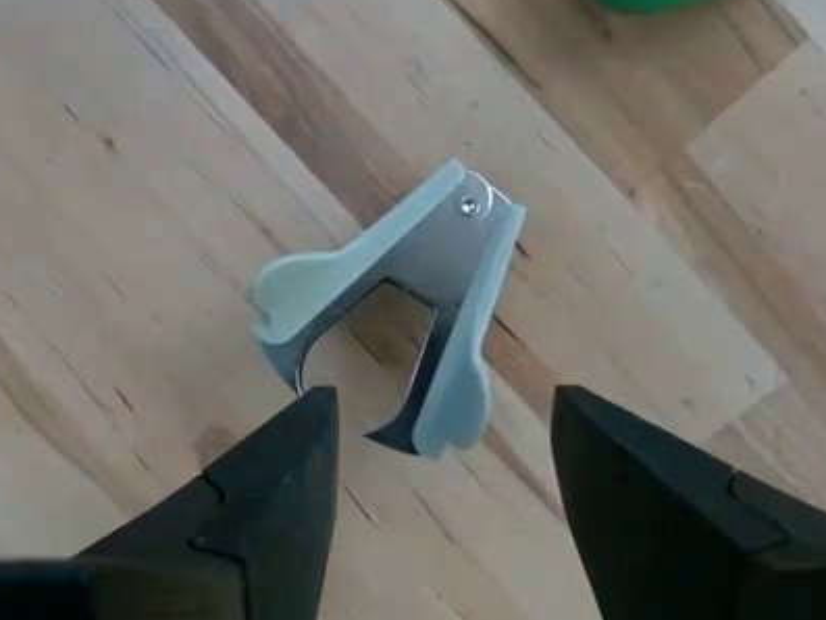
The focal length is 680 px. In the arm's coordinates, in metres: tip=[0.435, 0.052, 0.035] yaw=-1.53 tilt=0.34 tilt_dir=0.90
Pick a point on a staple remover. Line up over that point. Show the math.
Staple remover: pixel (446, 248)
Going straight down, the gripper lands at: (474, 382)
Gap right in the image ~ -0.007 m
Gap up in the image ~ 0.024 m
Image right, in the arm's axes = (cos(yaw), sin(yaw)) = (cos(-1.53), sin(-1.53)) = (0.041, -0.999)
Image up, in the arm's axes = (-sin(yaw), cos(yaw)) = (0.999, 0.041)
Move = gap right * image right + gap up * image up = -0.007 * (0.041, -0.999) + 0.024 * (0.999, 0.041) = (0.024, 0.008) m
New position = tip + move = (0.435, 0.052) + (0.024, 0.008) = (0.459, 0.060) m
Distance to move = sqrt(0.024**2 + 0.008**2) = 0.025 m
Lined up before the move (within 0.02 m)? 0.025 >= 0.02, so no
